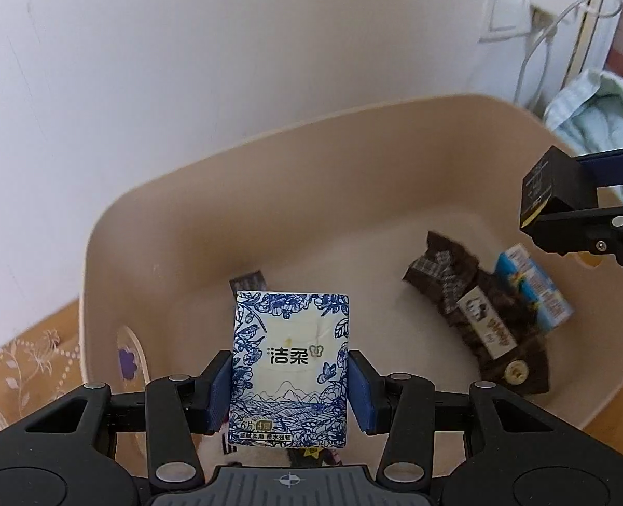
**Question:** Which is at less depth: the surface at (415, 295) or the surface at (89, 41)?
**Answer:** the surface at (89, 41)

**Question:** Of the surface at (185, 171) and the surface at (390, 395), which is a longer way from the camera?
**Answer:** the surface at (185, 171)

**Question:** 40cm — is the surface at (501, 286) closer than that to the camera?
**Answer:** yes

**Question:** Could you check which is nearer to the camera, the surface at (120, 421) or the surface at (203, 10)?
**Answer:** the surface at (120, 421)

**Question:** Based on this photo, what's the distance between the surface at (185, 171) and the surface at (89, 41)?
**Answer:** approx. 10.6cm

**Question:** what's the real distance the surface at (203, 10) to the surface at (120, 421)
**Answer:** approx. 23.3cm

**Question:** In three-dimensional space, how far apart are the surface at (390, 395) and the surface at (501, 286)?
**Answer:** approx. 16.8cm

